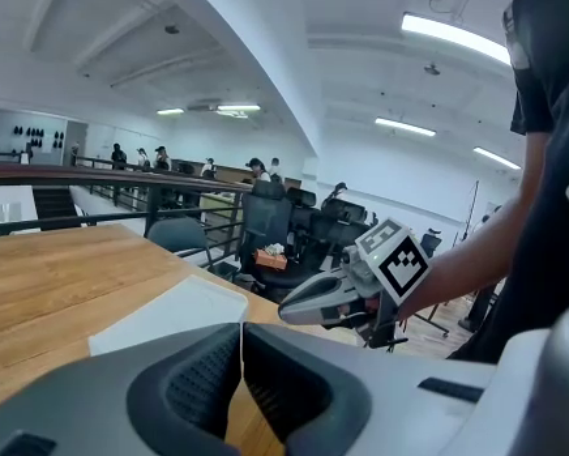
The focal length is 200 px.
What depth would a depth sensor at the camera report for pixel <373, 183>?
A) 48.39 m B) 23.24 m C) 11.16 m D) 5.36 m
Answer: D
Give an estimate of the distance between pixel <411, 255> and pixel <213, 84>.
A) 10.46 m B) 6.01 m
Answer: B
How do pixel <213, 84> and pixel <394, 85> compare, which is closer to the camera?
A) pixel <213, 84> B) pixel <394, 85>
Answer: B
